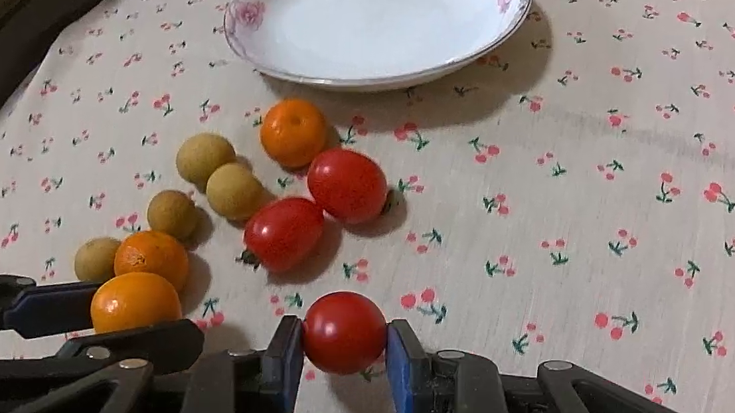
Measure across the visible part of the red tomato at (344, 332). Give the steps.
Physical size ≈ 2.4 cm
Edges: (344, 291), (344, 374)
Size in the image = 374 - 291 = 83 px
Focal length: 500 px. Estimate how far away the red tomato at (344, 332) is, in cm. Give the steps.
Depth = focal length * physical size / size in the image = 500 * 2.4 / 83 = 14.5 cm
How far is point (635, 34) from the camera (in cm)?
25.9
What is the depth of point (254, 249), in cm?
20.6
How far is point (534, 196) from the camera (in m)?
0.214
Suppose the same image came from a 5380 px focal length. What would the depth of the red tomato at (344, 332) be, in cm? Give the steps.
Depth = focal length * physical size / size in the image = 5380 * 2.4 / 83 = 155.6 cm
